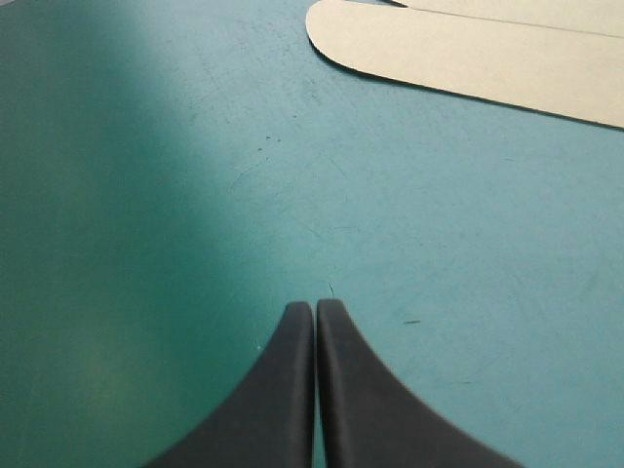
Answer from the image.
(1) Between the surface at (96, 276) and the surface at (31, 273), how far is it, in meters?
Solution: 0.049 m
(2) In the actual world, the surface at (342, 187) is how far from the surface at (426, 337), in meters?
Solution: 0.119 m
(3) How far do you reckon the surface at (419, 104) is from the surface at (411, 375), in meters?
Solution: 0.209 m
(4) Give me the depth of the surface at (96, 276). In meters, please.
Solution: 0.324 m
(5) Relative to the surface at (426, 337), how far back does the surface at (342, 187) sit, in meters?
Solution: 0.071 m
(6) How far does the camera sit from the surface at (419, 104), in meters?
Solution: 0.374 m
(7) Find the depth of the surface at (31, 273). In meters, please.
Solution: 0.333 m
